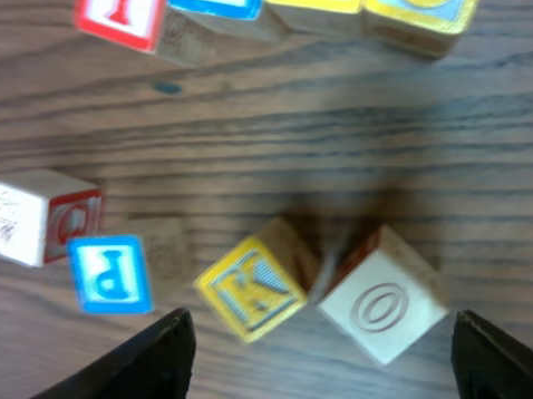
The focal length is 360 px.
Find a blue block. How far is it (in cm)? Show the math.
Position in the image: (109, 272)
Edge pixels: (103, 238), (116, 313)
Size in the image = √((116 − 103)² + (313 − 238)²) = 76 px
Real size ≈ 2.9 cm
Distance from the camera = focal length × real size ÷ size in the image = 360 × 2.9 ÷ 76 = 13.7 cm
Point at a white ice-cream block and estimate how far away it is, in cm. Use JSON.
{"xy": [132, 264], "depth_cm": 13.0}
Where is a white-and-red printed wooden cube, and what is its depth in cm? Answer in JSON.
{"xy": [135, 21], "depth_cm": 11.4}
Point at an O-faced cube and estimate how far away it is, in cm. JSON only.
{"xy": [36, 205], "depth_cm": 13.4}
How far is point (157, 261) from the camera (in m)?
0.137
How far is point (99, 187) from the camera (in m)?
0.160
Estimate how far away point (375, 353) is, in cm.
11.8
